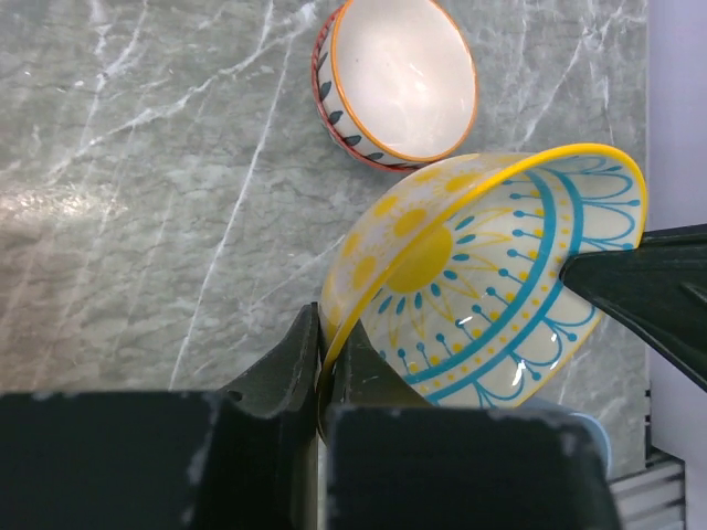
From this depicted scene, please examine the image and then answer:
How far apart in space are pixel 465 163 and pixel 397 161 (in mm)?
158

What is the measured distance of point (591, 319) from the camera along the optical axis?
0.547 feet

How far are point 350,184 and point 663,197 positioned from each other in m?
0.362

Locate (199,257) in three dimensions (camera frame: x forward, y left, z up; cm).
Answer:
(30.2, 10.7, 0.7)

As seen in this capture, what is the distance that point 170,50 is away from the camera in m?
0.291

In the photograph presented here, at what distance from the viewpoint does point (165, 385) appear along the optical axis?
0.976 ft

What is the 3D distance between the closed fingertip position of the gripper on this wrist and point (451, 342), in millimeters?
60

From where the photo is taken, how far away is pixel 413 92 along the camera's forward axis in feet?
1.043

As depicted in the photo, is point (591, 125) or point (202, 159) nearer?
point (202, 159)

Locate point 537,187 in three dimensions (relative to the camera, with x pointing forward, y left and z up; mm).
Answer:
(147, -63, 28)

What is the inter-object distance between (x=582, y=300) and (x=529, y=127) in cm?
28.3

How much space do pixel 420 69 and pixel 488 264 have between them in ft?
0.638

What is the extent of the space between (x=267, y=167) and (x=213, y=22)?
106 millimetres

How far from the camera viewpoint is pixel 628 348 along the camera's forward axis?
45.6 cm

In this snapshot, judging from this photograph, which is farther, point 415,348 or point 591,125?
point 591,125

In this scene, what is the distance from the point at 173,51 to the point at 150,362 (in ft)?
0.698

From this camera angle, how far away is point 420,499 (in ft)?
0.097

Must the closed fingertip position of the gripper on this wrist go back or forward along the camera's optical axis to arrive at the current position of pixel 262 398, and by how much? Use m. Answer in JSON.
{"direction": "back", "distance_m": 0.074}

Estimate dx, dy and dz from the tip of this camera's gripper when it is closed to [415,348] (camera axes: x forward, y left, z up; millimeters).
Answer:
(30, -32, -16)

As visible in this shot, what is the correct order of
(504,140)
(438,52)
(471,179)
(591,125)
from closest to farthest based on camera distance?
(471,179), (438,52), (504,140), (591,125)

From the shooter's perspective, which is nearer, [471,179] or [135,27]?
[471,179]

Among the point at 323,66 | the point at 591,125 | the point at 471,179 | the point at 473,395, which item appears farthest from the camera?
the point at 591,125

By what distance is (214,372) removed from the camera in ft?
1.012

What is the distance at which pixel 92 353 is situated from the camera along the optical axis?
0.281m

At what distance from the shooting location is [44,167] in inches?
10.56

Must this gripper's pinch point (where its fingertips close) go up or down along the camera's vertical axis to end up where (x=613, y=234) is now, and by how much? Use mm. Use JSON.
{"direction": "up", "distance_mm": 29}

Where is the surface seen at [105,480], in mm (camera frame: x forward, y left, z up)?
(30, 17, -15)
